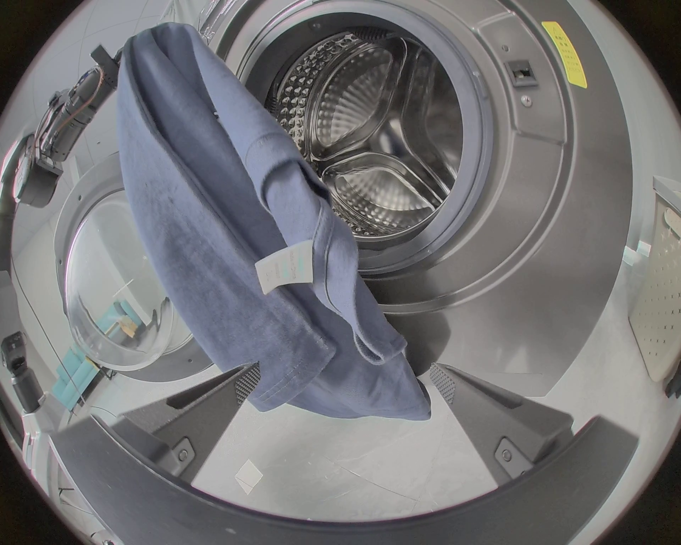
Q1. From where the camera sits, does the drum at pixel column 369, row 121 lie nearer than the surface at column 308, row 170? Answer in JSON.
A1. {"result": false}

Q2. Who's farther from the camera here, the surface at column 357, row 214 or the surface at column 433, row 139? Answer in JSON.
A2. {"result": "surface at column 357, row 214"}

Q3. Work out how far the surface at column 344, row 243 is from the camera's viewpoint. I need it in cm. Answer in JSON.
A3. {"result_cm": 10.8}

Q4. How far are the drum at pixel column 369, row 121 and the surface at column 252, row 371 from each other, in cm? Answer in JSON.
A4. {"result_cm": 49.9}

Q5. Looking at this photo, what's the depth of the surface at column 299, row 169, in cm? Answer in JSON.
A5. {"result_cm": 10.4}

Q6. How far back from the lens is the surface at column 388, row 271, in cm? Answer in JSON.
A6. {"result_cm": 22.1}

Q7. Could you estimate how far the surface at column 252, row 371 is from the camera, in cm? Answer in JSON.
A7. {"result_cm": 8.7}

